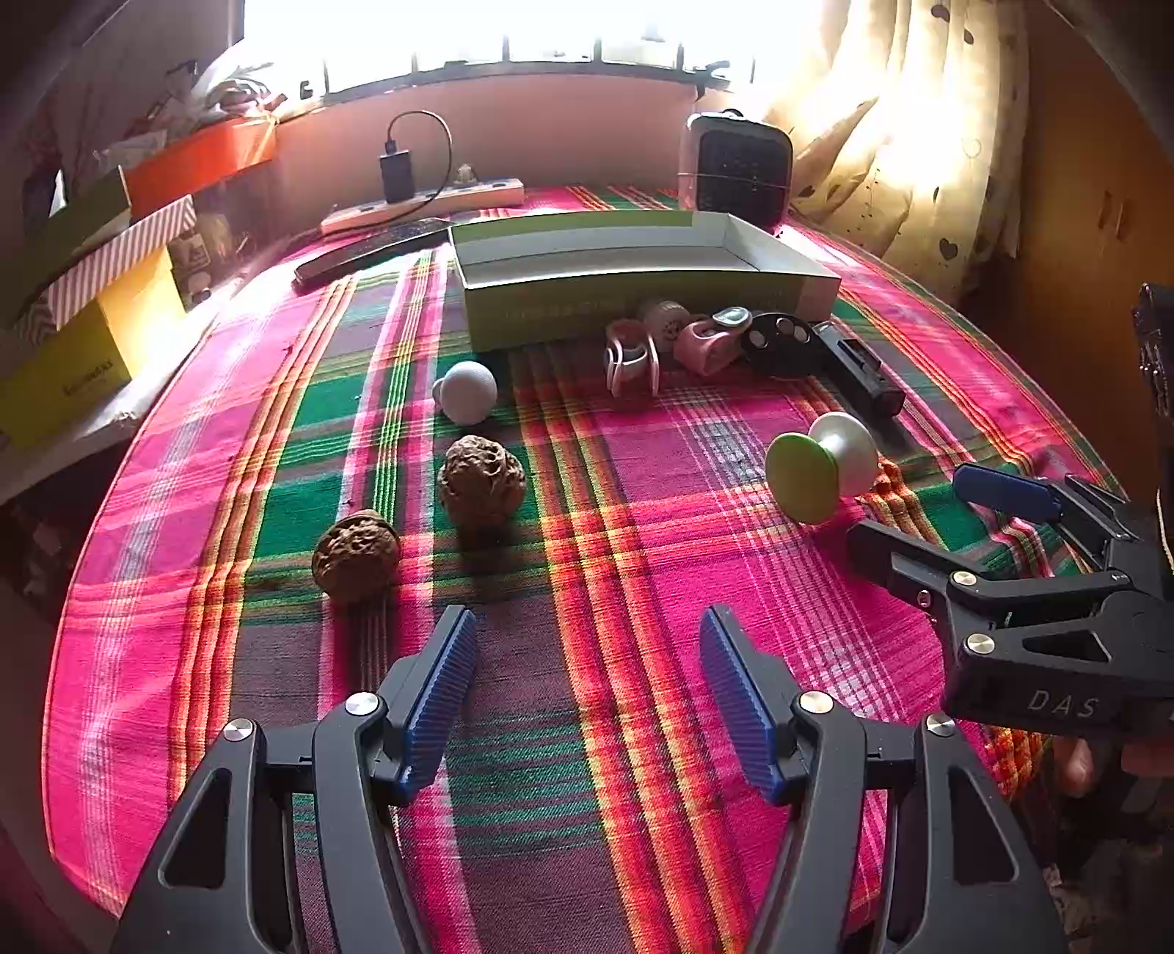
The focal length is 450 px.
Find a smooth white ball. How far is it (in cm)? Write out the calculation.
Location: (467, 392)
Endpoints: (445, 414), (490, 371)
Apparent size = sqrt((490 - 445)**2 + (414 - 371)**2) = 62 px
Physical size ~ 2.5 cm
Depth = focal length * physical size / apparent size = 450 * 2.5 / 62 = 18.1 cm
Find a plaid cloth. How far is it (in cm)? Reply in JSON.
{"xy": [588, 813], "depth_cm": 9.1}
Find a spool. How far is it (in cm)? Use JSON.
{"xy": [833, 461], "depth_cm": 12.8}
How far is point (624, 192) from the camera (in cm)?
53.0
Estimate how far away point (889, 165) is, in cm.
52.8
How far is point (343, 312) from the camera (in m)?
0.264
